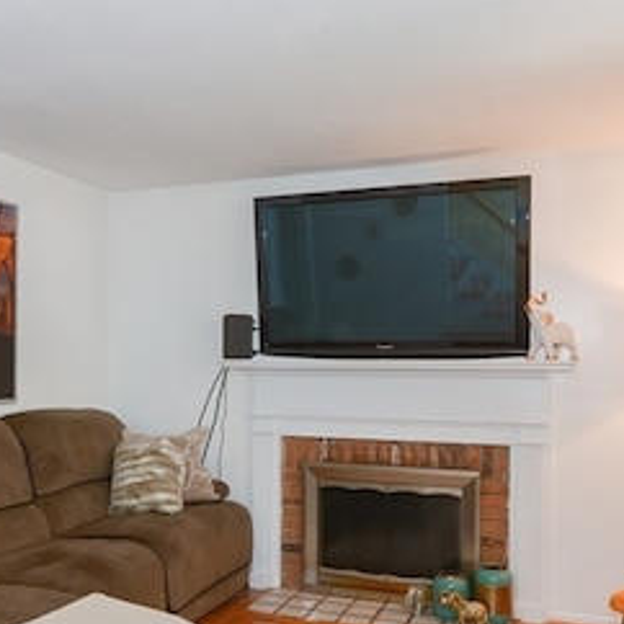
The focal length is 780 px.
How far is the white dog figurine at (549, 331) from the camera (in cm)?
376.8
